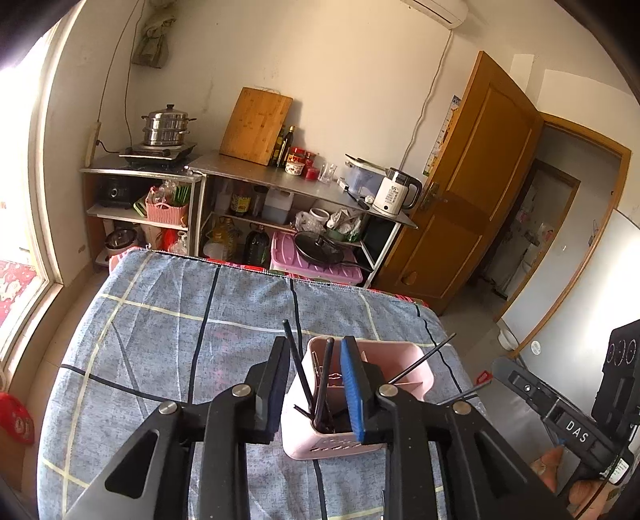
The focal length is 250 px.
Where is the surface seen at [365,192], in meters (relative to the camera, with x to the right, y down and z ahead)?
(0.275, -0.504, 1.332)

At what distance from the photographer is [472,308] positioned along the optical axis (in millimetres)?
2437

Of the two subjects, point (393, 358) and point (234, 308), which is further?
point (234, 308)

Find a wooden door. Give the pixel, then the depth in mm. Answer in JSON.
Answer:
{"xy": [472, 180], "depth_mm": 1208}

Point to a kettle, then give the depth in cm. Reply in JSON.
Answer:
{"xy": [394, 194], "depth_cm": 113.6}

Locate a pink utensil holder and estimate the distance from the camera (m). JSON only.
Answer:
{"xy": [332, 444], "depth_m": 0.229}

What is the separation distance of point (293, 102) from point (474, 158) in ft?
3.70

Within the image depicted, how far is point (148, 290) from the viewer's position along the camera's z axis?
37.0 centimetres

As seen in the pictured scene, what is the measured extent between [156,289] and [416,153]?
5.544ft

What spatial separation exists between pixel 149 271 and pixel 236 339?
232 millimetres

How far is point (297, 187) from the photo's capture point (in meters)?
1.11

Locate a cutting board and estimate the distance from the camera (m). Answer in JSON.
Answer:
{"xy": [256, 124], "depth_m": 1.166}

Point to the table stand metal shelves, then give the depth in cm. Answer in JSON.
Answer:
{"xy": [280, 180], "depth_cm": 112.4}

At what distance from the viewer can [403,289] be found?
1690 millimetres

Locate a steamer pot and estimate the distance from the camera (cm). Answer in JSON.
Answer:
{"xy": [166, 130], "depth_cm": 87.0}

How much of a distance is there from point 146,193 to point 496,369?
146.1 centimetres

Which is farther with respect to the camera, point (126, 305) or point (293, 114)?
point (293, 114)

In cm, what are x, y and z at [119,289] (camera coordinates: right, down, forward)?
(-36.2, 1.7, 34.2)

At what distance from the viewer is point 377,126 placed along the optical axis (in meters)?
1.30

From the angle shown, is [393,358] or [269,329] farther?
[269,329]

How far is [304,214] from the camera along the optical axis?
4.869 ft

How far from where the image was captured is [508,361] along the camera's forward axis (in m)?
0.15

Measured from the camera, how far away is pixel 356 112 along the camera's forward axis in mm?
1239
